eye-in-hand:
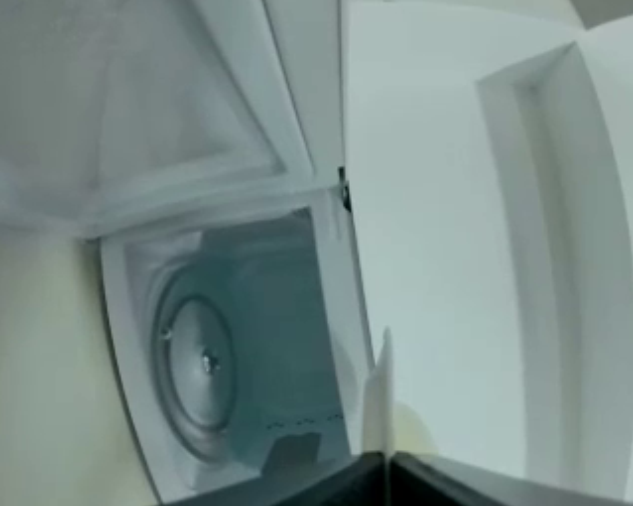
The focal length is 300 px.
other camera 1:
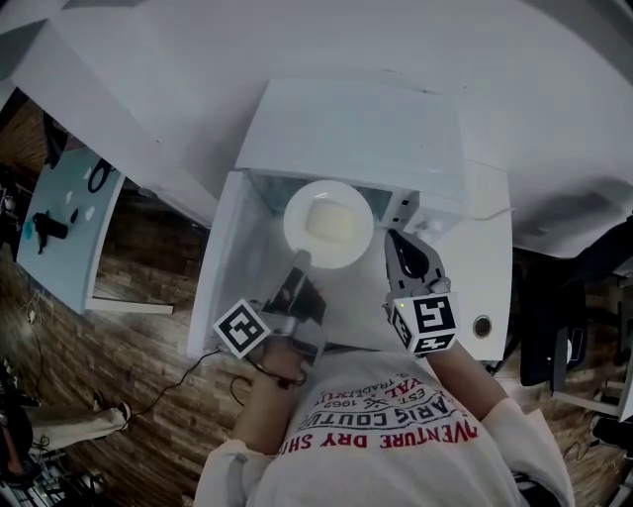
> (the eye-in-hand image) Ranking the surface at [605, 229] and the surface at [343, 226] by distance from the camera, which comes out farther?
surface at [605, 229]
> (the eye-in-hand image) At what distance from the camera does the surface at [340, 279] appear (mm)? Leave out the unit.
242
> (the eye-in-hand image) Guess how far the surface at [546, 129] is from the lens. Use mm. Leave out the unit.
531
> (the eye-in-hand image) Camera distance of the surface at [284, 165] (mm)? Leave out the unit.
200
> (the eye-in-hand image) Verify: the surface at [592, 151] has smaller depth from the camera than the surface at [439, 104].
yes
